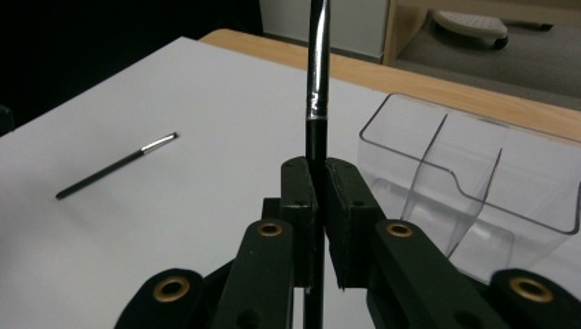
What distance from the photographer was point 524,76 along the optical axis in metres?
1.378

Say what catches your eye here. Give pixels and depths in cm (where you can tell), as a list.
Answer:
- upright brush (317, 76): 9.1 cm
- clear organizer (473, 185)

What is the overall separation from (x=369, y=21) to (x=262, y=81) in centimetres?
117.4

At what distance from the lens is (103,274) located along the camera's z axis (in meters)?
0.261

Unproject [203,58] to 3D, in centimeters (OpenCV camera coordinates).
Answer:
(-15.1, -18.5, 51.8)

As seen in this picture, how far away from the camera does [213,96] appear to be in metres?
0.434

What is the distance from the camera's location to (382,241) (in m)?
0.066

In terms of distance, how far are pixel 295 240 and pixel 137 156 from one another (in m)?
0.340

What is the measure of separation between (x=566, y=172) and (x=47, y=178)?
492mm

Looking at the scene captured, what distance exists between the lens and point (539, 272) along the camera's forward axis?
8.87 inches

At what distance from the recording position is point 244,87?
0.444 metres

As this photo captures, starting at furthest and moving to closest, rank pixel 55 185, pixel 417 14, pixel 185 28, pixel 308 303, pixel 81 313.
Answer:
pixel 417 14, pixel 185 28, pixel 55 185, pixel 81 313, pixel 308 303

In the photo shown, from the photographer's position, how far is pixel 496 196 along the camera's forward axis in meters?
0.230

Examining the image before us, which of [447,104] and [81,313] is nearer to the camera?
[81,313]

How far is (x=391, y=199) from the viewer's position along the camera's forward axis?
224 mm

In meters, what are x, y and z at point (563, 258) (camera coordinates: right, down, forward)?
(0.213, 0.073, 0.231)

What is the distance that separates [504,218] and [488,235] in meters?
0.022

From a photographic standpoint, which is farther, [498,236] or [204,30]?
[204,30]
